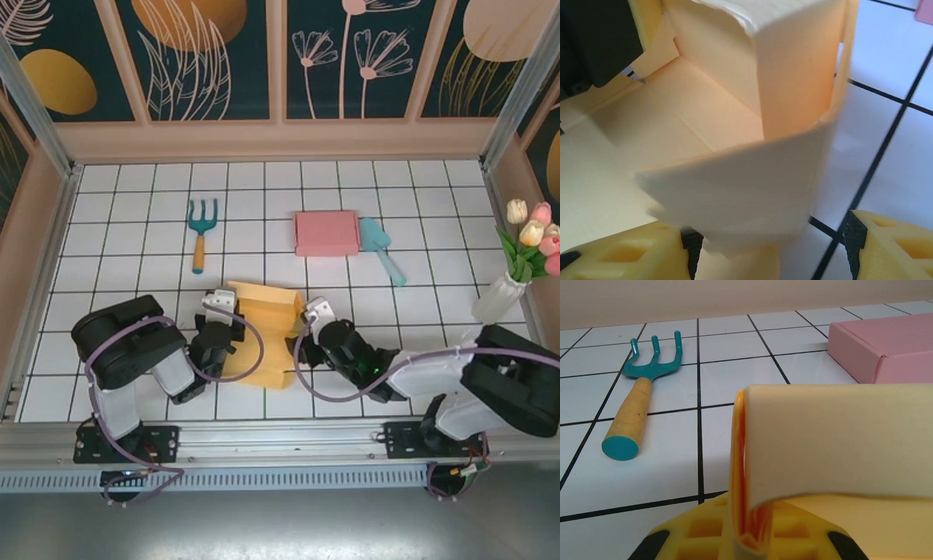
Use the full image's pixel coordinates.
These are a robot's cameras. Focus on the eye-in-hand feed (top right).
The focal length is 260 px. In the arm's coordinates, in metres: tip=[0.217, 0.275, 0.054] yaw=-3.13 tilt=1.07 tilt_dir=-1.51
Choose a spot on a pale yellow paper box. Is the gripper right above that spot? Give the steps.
Pale yellow paper box: pixel (754, 135)
Where the gripper would land: (781, 246)
Offset right in the picture ≈ -0.015 m
Offset up in the picture ≈ 0.069 m
Picture right, in the arm's axes = (cos(yaw), sin(yaw)) = (cos(-3.13), sin(-3.13)) = (-1.000, -0.012)
Picture up, in the arm's axes = (-sin(yaw), cos(yaw)) = (0.012, -1.000)
Move = offset right × picture right + offset up × picture up = -0.015 × (-1.000, -0.012) + 0.069 × (0.012, -1.000) = (0.016, -0.069) m
Goal = tip + move = (0.217, 0.275) + (0.016, -0.069) = (0.233, 0.206) m
Distance to move = √(0.016² + (-0.069)²) = 0.071 m
Lined up (within 0.02 m)? 0.071 ≥ 0.02, so no
